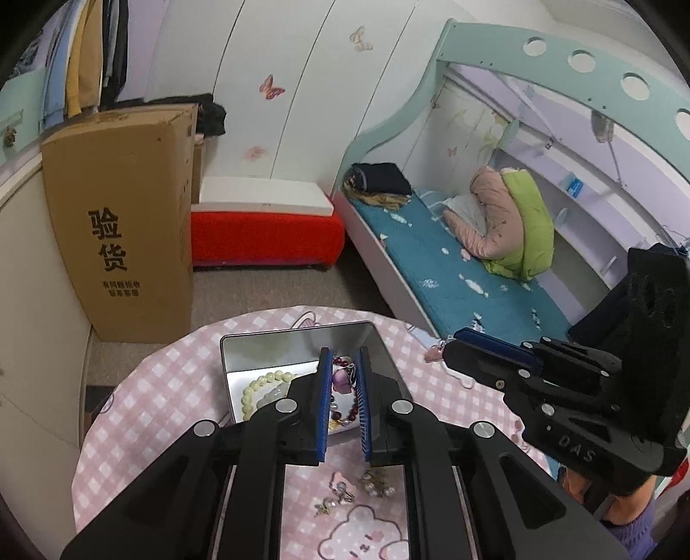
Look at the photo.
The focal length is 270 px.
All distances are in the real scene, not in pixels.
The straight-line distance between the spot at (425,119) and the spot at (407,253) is 0.94 meters.
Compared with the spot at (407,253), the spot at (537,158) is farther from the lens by 0.24 meters.
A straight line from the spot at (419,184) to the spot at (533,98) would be 1.25 meters long.
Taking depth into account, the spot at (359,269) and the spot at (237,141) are 1.04 meters apart.
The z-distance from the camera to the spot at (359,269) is 1.66 meters.
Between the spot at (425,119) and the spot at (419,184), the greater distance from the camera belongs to the spot at (419,184).
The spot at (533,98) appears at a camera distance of 1.25 meters.
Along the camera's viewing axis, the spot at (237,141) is 1.12 meters out.
